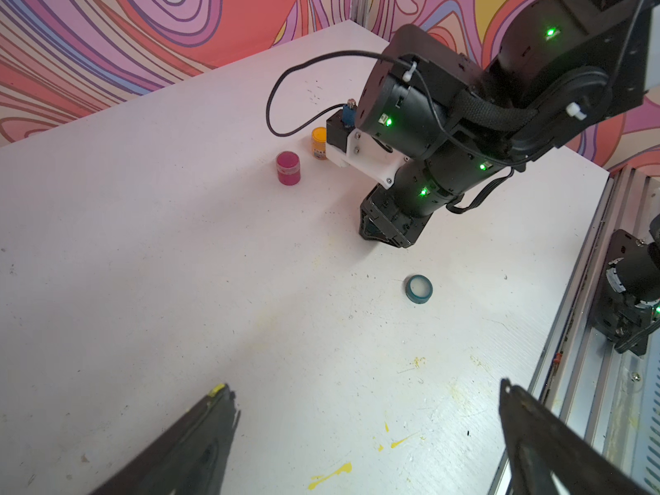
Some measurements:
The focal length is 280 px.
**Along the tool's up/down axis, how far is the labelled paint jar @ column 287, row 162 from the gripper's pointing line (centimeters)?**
0.7 up

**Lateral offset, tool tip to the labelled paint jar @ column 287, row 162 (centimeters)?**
10.8 to the left

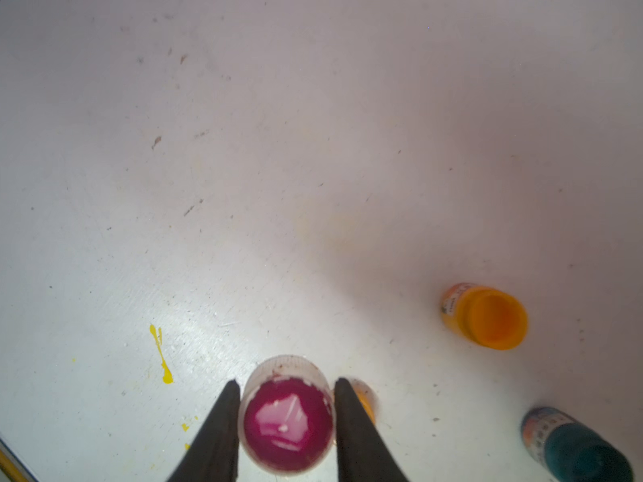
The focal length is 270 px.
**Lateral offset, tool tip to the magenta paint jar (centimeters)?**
0.2 to the left

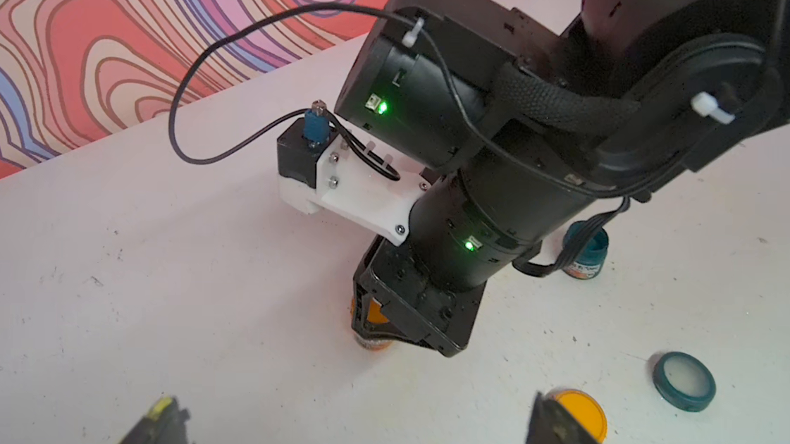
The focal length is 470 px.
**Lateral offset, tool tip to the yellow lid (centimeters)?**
15.4 to the right

